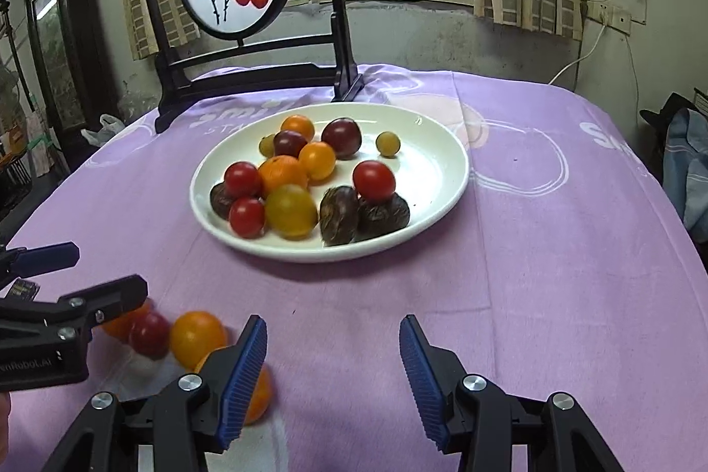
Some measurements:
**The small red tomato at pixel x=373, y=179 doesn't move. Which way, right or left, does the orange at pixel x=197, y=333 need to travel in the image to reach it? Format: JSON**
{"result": "right"}

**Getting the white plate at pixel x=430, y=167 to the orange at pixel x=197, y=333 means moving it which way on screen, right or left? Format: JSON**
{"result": "left"}

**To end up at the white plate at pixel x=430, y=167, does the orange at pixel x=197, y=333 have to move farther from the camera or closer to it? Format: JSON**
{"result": "farther"}

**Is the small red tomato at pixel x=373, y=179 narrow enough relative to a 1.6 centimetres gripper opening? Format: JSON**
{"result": false}

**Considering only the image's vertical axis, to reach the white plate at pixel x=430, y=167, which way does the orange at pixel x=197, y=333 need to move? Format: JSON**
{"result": "up"}

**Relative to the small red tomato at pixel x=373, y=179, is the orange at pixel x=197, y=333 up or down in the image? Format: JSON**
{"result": "down"}

